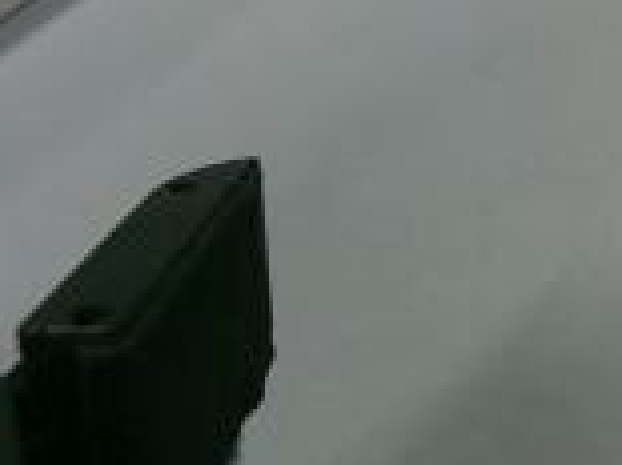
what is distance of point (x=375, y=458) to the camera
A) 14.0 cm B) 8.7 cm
A
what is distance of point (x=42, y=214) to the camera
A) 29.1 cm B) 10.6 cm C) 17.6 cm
C
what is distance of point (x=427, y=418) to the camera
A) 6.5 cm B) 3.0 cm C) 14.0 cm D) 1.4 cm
C
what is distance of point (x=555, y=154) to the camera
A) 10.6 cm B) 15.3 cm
B
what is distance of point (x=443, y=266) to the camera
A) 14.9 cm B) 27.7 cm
A
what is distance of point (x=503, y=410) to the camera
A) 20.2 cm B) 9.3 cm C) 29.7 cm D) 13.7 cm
D
